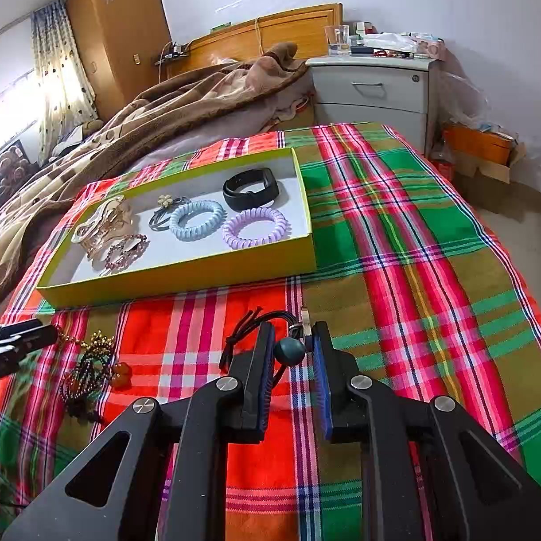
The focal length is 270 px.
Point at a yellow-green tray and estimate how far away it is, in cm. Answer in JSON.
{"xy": [186, 278], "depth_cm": 18.3}
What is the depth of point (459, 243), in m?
0.185
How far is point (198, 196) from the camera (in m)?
0.296
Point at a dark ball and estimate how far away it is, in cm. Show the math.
Pixel: (288, 349)
Opposite edges: (279, 363), (298, 339)
Span in pixels = √((298 − 279)² + (363 − 339)²) = 31 px
Real span ≈ 1.3 cm
Distance = focal length × real span / span in pixels = 270 × 1.3 / 31 = 11.3 cm
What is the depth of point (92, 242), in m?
0.232
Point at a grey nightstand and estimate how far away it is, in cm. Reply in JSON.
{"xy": [372, 89], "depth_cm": 69.9}
